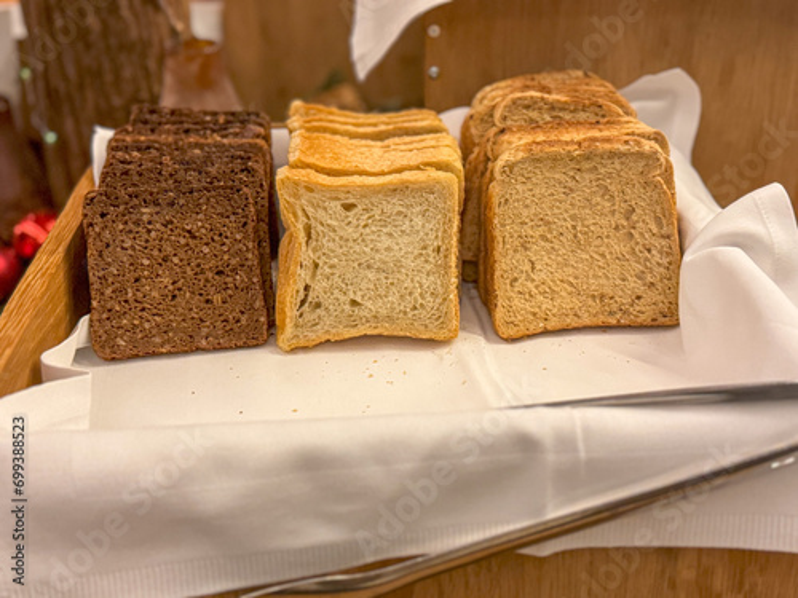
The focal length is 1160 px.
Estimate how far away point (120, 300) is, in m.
0.668
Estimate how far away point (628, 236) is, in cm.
68.9
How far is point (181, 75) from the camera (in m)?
0.897
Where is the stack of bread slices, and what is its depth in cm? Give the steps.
Pixel: (567, 208)
Edges: (529, 77), (605, 326)
Size in the image = √((605 - 529)² + (326 - 77)²) = 260 px
Actual size ≈ 15.5 cm
Depth = focal length × actual size / size in the image = 1160 × 15.5 / 260 = 69.2 cm
